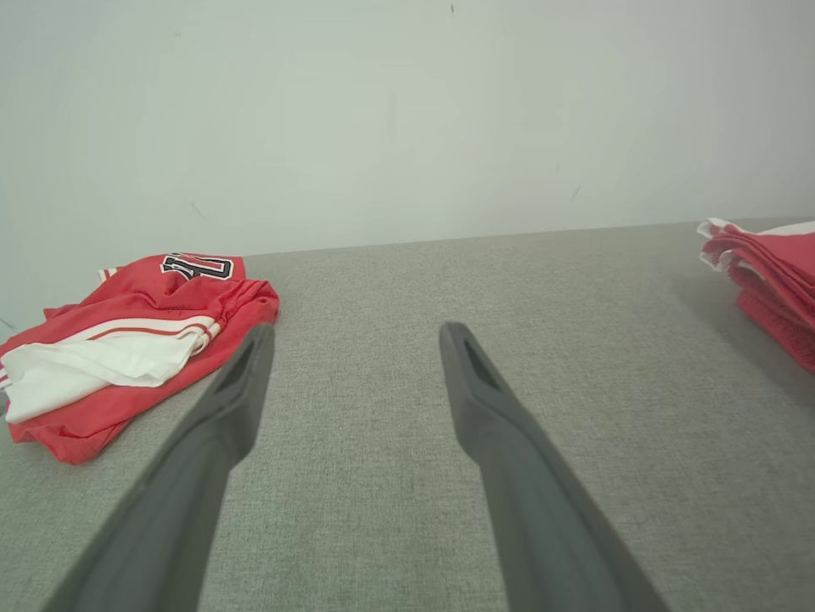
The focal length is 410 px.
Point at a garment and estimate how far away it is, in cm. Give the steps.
Location: (123, 347)
Edges: (9, 425), (241, 261)
Size in the image = √((241 − 9)² + (425 − 261)²) = 284 px
Real size ≈ 21.0 cm
Distance from the camera = focal length × real size / size in the image = 410 × 21.0 / 284 = 30.3 cm
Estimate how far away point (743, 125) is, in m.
0.54
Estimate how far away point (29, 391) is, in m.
0.28
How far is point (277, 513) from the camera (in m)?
0.21
